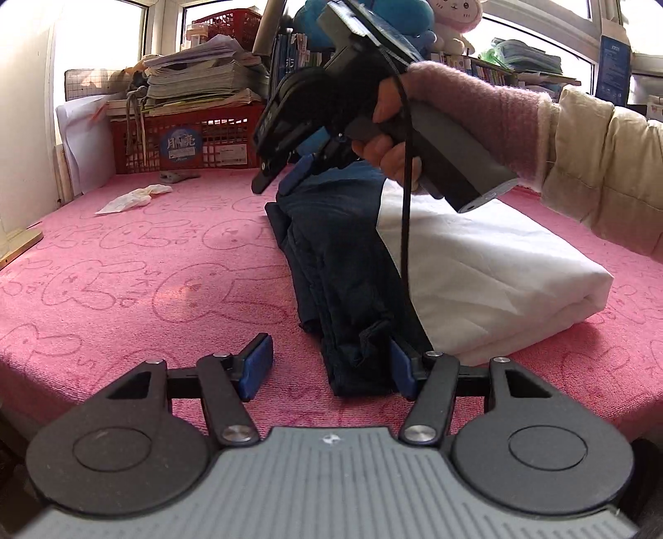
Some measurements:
### In the actual world, pixel <523, 43> is how far from pixel <480, 288>? Answer in meters.
0.787

### Depth to pixel <555, 61>, please. Answer in meters.
0.527

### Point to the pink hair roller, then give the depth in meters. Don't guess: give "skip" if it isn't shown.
skip

### What's the camera depth reading for the folded white cloth at pixel <497, 270>? Answer in meters. Don't guess: give "skip" if it isn't shown.
0.172

### Find a dark navy garment and give the pixel. Don't guess: give "skip" if it isn't shown.
<332, 265>

### How far off is the pink sleeve from whoever took this picture? Answer in meters. Don't guess: give "skip" if it isn't shown.
0.118

